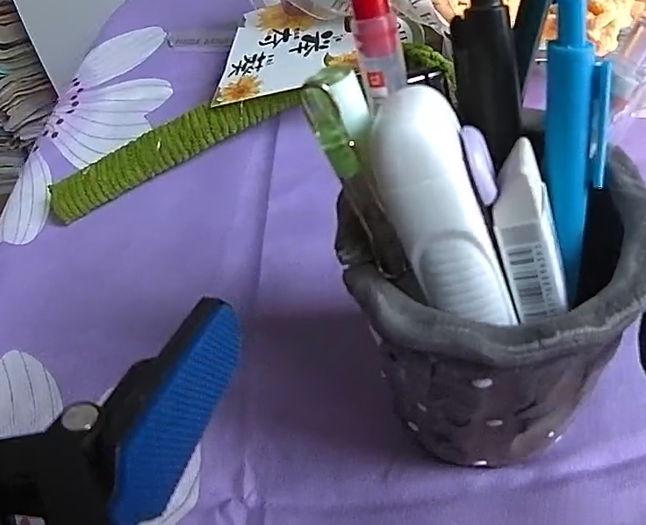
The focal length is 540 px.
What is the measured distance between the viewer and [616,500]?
153 millimetres

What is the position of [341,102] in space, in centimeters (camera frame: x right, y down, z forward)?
(0.3, -3.0, 9.7)

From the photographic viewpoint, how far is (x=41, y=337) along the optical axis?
244mm

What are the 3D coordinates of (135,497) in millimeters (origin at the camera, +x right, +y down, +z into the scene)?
(-32, 39, 79)

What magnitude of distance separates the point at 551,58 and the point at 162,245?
21.4cm

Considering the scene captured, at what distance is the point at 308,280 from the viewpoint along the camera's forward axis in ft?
0.767

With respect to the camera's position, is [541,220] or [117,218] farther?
[117,218]

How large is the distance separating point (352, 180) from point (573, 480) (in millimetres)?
133

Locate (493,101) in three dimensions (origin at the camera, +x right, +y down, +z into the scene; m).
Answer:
(0.034, -0.033, 0.102)

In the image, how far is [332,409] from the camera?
0.198 meters

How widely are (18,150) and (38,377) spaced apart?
1.060 metres

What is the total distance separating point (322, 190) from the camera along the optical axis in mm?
262

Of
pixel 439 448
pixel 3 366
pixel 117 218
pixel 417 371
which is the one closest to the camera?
pixel 417 371

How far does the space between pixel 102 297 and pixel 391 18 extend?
0.206m

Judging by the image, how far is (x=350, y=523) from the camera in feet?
0.567

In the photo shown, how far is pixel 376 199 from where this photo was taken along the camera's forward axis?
0.353ft

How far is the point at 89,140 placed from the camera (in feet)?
1.087

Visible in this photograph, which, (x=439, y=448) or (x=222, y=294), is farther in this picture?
(x=222, y=294)

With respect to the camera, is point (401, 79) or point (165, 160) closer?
point (401, 79)

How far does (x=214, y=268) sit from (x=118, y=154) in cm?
9.1

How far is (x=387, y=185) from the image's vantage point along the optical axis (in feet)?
0.310

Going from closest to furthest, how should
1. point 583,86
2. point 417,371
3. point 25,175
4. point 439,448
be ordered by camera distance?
point 583,86 → point 417,371 → point 439,448 → point 25,175

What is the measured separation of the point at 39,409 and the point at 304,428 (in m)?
0.127
